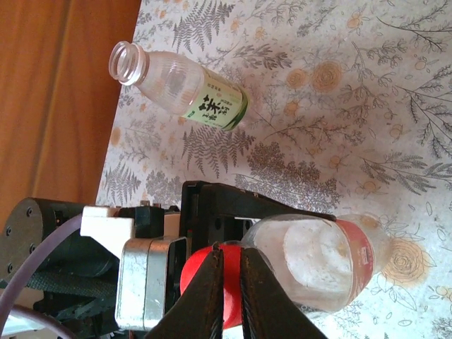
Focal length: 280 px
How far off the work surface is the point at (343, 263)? 15.9 cm
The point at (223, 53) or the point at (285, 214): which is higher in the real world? The point at (285, 214)
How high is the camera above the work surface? 32.0 cm
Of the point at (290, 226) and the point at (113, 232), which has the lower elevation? The point at (290, 226)
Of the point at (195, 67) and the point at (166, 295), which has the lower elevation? The point at (195, 67)
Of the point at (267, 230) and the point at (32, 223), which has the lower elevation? The point at (267, 230)
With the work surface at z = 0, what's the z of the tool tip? 24.3 cm
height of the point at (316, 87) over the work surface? 0.0 cm
